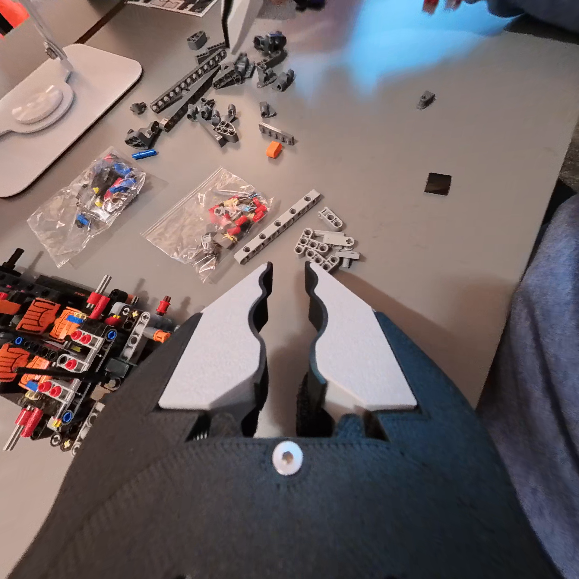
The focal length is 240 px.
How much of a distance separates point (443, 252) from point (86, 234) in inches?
11.61

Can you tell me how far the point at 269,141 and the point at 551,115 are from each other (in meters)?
0.23

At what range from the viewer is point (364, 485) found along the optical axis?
1.79 inches

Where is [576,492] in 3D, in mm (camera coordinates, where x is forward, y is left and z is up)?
(107, -127, -90)

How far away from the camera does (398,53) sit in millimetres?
247

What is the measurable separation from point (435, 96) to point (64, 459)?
41.0 cm

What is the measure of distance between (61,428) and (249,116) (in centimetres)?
29.8

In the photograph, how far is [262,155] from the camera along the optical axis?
22.8cm

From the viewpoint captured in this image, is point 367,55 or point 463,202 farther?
point 367,55

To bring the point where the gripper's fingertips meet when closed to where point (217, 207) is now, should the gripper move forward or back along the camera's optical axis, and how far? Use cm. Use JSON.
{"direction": "forward", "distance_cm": 5.4}

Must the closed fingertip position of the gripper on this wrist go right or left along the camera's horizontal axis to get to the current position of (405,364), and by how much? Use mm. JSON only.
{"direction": "right", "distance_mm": 35}

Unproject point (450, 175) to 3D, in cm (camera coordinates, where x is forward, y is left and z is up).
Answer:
(19.3, -12.8, 9.1)

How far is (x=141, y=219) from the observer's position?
8.80 inches

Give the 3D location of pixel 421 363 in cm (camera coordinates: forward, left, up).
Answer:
(7.4, -4.0, -2.2)

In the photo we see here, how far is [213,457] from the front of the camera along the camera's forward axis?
0.161 feet

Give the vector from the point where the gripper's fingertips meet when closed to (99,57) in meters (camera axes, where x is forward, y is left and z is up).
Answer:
(0.167, 0.249, 0.289)

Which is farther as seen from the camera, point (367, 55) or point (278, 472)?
point (367, 55)

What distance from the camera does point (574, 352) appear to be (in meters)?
0.11

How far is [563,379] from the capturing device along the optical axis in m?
0.12

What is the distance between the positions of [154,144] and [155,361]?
0.27m

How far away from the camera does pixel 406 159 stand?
8.03 inches

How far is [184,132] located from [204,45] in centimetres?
14.6

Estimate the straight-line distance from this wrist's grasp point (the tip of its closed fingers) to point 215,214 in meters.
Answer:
0.09

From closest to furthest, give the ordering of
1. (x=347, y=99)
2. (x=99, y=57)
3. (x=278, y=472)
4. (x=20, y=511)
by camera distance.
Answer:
(x=278, y=472) → (x=20, y=511) → (x=347, y=99) → (x=99, y=57)

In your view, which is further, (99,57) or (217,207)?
(99,57)

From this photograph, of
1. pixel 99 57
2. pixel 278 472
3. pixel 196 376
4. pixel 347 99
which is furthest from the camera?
pixel 99 57

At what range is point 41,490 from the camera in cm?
15.9
